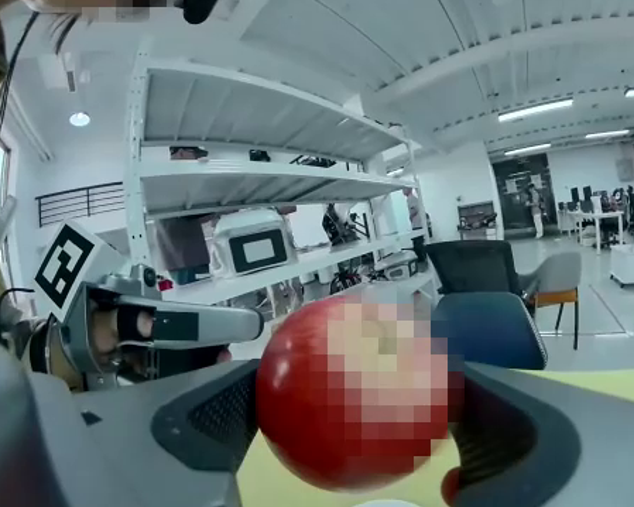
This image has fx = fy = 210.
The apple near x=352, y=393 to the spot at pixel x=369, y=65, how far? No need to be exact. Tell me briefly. Looks like 290 cm.
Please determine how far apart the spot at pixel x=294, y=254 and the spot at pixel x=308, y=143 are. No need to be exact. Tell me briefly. 105 cm or so.
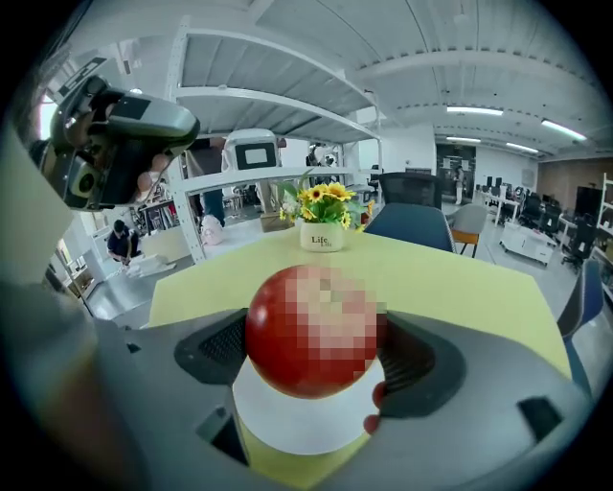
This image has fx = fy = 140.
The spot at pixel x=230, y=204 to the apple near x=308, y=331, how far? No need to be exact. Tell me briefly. Looks like 604 cm.
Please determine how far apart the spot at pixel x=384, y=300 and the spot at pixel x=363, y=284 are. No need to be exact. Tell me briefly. 5 cm or so.
